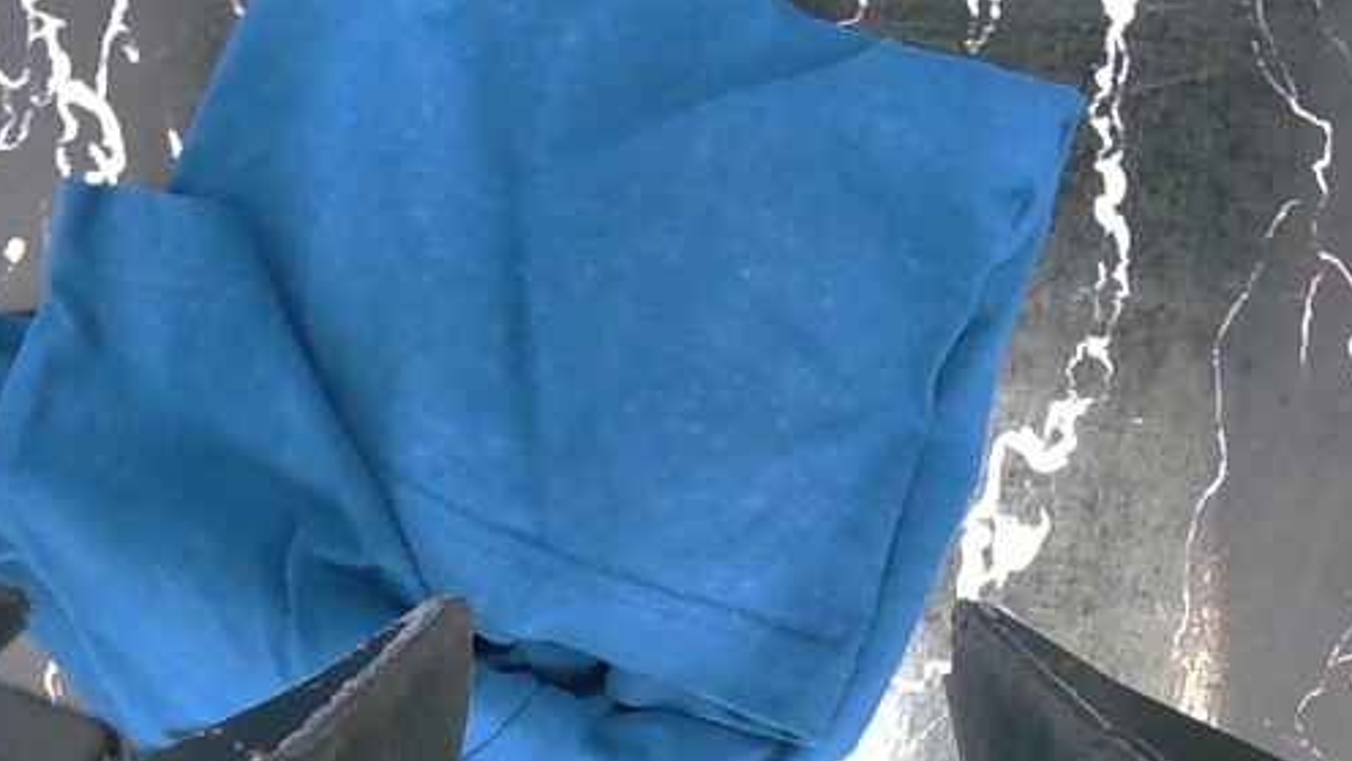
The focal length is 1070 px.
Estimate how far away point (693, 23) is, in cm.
26.5
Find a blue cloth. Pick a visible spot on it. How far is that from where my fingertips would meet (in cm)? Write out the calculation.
Where the fingertips would meet: at (704, 628), depth ≈ 14.9 cm
Blue cloth: at (571, 285), depth ≈ 26.9 cm
Forward = object depth - fingertip depth = 26.9 - 14.9 = 12.0 cm
Right of the fingertips ≈ -3.5 cm
Down from the fingertips ≈ -7.1 cm
Distance = sqrt(forward^2 + right^2 + down^2) = sqrt(12.0^2 + (-3.5)^2 + (-7.1)^2) = 14.4 cm
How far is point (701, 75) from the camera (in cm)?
26.4
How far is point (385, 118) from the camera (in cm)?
27.4
